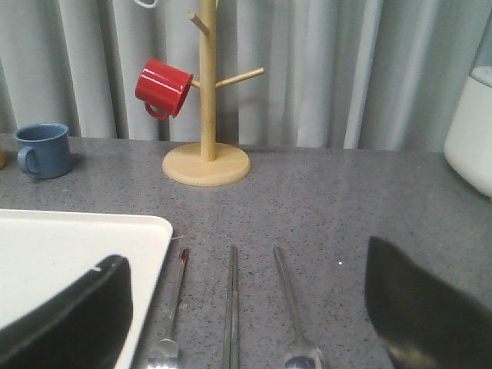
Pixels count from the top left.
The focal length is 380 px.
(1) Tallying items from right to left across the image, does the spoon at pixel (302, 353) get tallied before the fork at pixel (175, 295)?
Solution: yes
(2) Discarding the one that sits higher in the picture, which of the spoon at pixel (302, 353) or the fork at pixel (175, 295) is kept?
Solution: the spoon
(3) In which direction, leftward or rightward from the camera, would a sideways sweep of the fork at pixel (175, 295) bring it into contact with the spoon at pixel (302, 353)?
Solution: rightward
